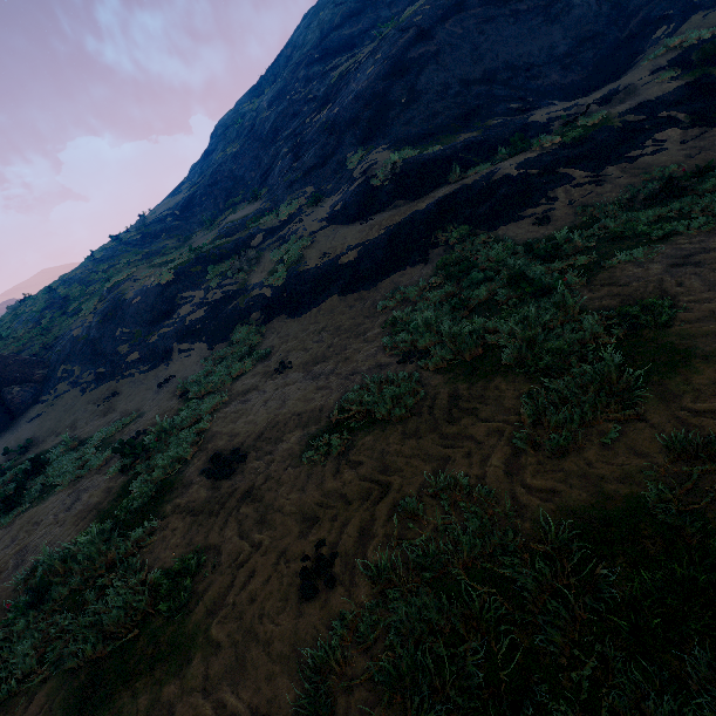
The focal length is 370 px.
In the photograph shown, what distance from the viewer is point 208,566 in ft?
12.3

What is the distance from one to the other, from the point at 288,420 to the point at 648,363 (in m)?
4.64

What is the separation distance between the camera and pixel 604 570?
2137 mm

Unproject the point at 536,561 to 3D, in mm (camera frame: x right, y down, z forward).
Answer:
(1058, 1210, 2245)

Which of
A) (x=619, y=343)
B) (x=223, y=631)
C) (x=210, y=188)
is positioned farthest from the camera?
(x=210, y=188)

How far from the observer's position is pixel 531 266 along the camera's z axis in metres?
7.29

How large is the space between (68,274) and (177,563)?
29.1 m

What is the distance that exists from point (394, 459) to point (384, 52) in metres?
21.3

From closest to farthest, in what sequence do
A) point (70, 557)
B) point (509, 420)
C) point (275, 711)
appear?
1. point (275, 711)
2. point (509, 420)
3. point (70, 557)

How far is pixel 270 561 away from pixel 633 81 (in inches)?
640

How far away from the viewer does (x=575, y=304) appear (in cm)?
524

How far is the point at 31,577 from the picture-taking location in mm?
5006

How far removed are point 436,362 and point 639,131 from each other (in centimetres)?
976

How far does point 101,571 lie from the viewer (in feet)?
14.3

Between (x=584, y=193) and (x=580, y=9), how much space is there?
13.5m

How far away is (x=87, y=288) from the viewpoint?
22.7 metres

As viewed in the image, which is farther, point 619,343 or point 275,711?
point 619,343

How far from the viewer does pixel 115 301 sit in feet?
57.8

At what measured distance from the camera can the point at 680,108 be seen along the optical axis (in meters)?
9.65

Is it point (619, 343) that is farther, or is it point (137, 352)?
point (137, 352)

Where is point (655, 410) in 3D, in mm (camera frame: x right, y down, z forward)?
(2432, 428, 3068)

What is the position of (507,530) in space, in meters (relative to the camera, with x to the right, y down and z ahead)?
(1.06, 1.21, 2.66)

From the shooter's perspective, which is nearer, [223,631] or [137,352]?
[223,631]
